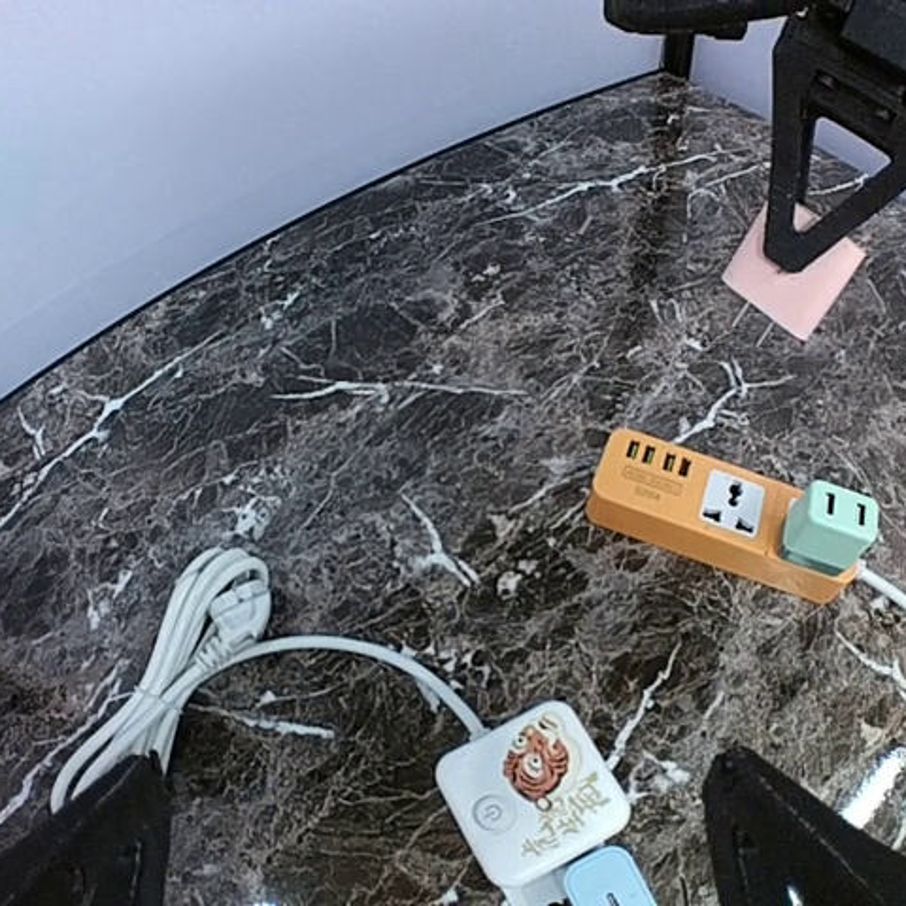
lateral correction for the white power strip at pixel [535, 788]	Right
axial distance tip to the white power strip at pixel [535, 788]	3.1 inches
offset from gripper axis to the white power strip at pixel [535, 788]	Right by 1.3 inches, then down by 4.1 inches
